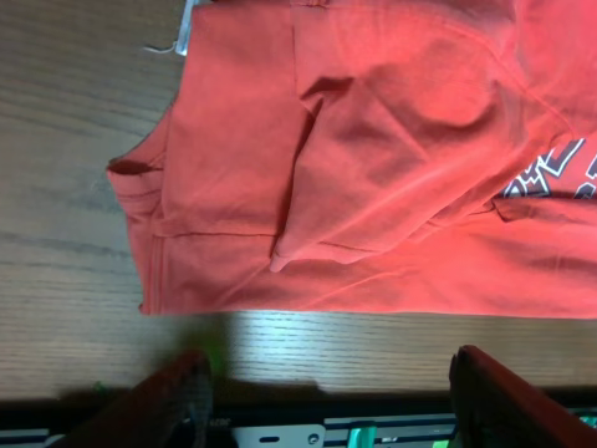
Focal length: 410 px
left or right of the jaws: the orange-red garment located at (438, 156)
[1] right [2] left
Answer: [1] right
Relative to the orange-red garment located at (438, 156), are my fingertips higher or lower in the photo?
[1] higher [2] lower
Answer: [2] lower
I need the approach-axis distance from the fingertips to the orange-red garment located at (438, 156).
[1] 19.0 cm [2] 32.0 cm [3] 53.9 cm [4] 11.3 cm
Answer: [1] 19.0 cm
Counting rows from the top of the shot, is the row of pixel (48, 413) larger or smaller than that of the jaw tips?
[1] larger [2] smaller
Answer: [1] larger
